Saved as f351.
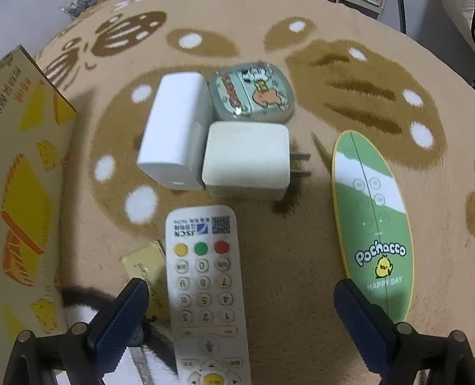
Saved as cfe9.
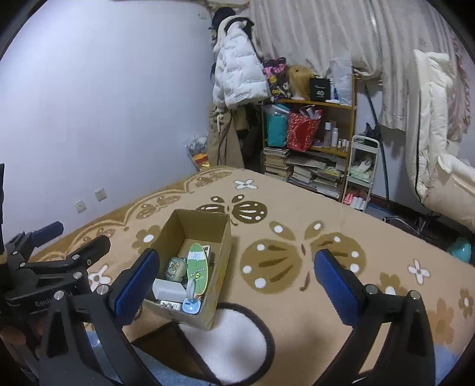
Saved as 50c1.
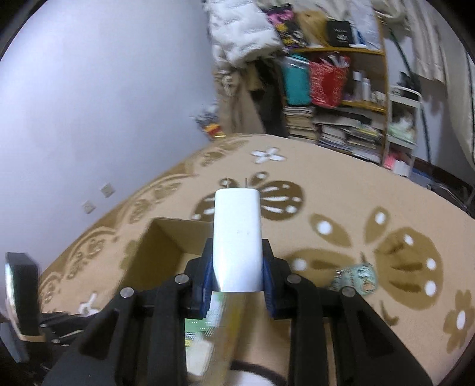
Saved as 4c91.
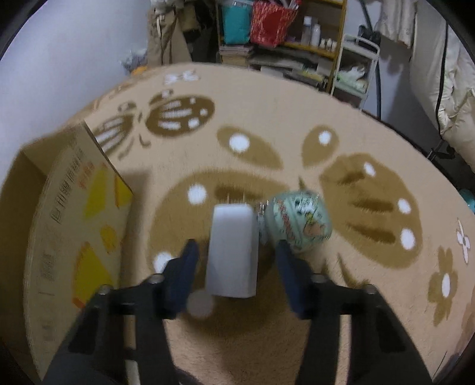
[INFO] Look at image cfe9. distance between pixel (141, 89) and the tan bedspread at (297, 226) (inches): 57.1
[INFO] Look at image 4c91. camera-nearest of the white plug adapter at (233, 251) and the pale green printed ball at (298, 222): white plug adapter
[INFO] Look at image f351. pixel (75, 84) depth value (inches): 8.0
